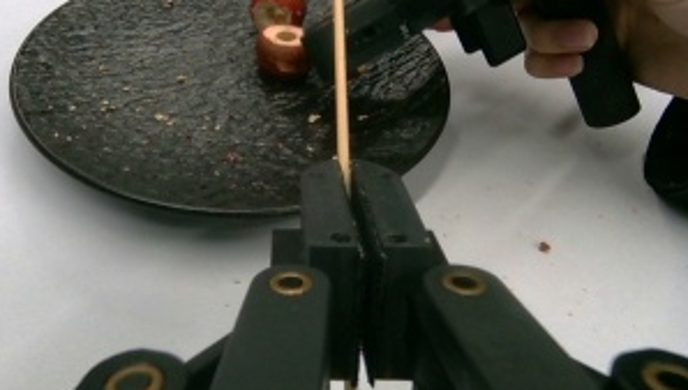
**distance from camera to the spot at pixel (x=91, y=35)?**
Its depth is about 0.243 m.

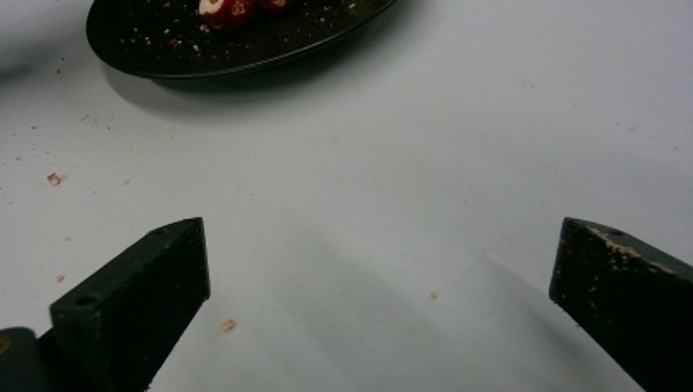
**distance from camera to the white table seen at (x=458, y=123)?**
Its depth is about 0.149 m.

